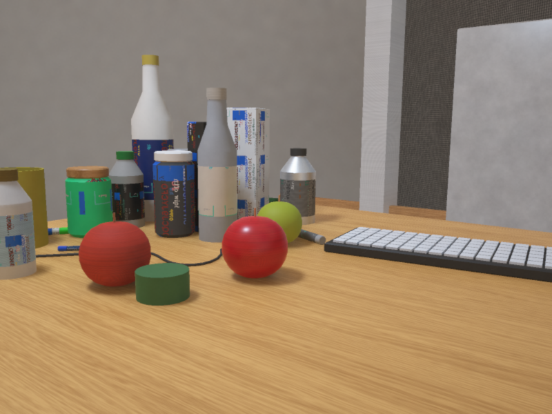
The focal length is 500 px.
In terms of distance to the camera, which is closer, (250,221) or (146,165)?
(250,221)

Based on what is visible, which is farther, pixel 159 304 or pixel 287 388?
pixel 159 304

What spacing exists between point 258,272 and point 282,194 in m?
0.37

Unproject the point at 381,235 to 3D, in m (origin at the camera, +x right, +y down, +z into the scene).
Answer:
(0.156, 0.042, 0.746)

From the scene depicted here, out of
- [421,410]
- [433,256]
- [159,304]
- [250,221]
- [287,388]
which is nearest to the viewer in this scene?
[421,410]

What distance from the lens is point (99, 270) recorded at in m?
0.52

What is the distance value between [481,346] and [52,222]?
30.32 inches

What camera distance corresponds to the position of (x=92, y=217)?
78.3 centimetres

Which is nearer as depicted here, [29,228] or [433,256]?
[29,228]

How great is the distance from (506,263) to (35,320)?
20.42 inches

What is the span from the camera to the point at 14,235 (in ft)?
1.88

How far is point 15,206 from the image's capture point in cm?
57.0

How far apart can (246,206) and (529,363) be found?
23.75 inches

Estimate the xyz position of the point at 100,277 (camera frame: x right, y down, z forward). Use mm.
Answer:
(-183, 73, 526)

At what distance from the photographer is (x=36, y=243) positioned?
72.2 cm

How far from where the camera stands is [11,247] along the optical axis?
57.2 cm

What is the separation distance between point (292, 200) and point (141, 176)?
0.27 m

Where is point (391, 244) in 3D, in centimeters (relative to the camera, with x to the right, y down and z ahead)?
(15.8, 5.1, 68.9)

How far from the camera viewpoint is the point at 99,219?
790mm

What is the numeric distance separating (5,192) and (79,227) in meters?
0.22

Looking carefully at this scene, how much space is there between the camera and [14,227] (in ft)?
1.88

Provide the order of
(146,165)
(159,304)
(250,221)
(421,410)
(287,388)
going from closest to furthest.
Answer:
(421,410) → (287,388) → (159,304) → (250,221) → (146,165)

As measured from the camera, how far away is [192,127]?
2.692 feet
